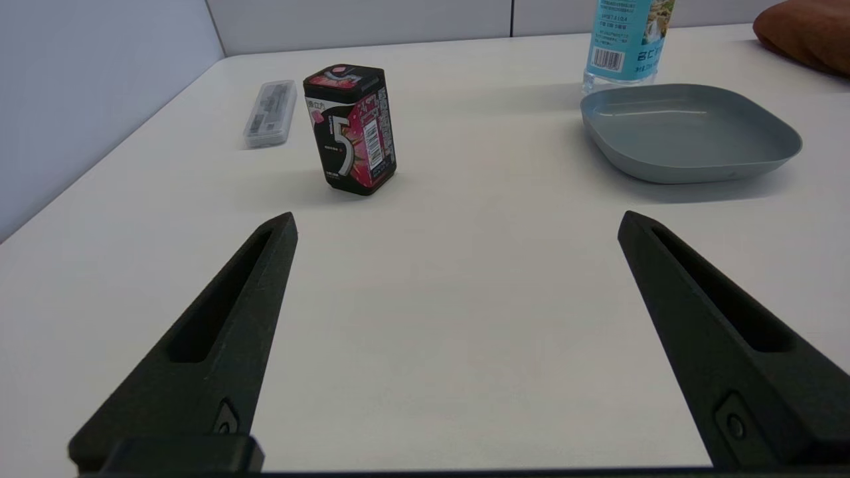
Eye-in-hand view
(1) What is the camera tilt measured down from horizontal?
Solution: Approx. 40°.
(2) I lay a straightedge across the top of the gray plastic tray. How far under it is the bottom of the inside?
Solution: Approx. 2 cm.
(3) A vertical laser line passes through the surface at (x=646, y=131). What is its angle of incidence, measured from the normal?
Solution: Approx. 2°.
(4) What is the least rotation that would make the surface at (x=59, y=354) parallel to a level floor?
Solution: Approx. 0°.
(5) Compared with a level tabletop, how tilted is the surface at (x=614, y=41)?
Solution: Approx. 90°.
